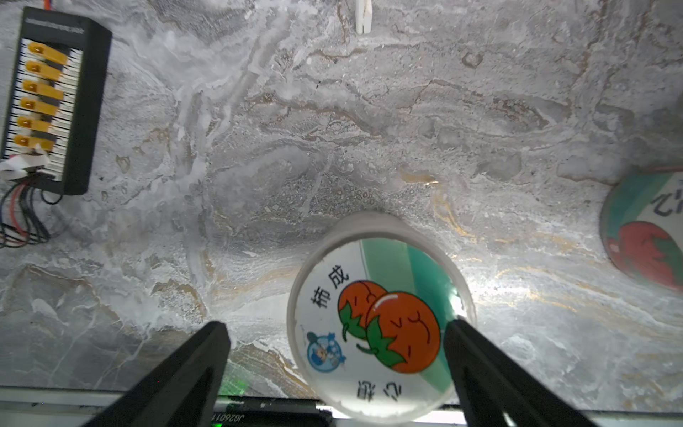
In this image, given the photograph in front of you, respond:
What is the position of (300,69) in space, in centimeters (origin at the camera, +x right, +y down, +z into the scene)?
(-2.9, -9.8, 19.2)

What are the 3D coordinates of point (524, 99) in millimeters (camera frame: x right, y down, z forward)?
(138, -69, 175)

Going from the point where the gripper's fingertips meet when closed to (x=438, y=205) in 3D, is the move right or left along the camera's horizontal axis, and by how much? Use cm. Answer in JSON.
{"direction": "right", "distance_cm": 7.8}

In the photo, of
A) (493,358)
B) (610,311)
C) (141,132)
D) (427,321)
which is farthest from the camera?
(141,132)

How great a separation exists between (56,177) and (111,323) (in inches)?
5.02

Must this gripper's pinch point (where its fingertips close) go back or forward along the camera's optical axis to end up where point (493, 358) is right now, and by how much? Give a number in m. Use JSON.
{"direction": "back", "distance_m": 0.024}

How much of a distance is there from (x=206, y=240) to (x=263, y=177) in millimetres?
72

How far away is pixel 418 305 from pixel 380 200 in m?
0.097

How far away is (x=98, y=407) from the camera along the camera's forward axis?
0.723ft

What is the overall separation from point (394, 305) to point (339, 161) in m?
0.116

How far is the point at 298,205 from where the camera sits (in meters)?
0.195

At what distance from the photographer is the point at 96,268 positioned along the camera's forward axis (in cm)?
21.7

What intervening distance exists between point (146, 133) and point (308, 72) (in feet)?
0.490

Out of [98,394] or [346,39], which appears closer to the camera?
[346,39]

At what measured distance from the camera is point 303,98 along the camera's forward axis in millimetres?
193

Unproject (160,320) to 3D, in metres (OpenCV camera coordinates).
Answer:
(-0.156, 0.099, 0.212)

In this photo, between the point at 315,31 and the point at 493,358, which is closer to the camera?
the point at 493,358

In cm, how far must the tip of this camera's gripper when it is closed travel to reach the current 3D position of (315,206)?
11.0

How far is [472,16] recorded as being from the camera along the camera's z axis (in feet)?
0.582

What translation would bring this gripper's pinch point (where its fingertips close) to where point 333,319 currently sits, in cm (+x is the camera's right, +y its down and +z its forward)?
(-0.2, -0.1, 1.2)

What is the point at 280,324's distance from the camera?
0.655 feet

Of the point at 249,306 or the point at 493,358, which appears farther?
the point at 249,306

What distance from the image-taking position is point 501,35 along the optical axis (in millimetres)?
175

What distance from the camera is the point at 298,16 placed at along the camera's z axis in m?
0.191

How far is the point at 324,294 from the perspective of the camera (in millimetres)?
107

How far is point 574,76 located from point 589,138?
0.043 metres

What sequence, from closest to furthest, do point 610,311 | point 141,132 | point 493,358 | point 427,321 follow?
point 493,358
point 427,321
point 610,311
point 141,132
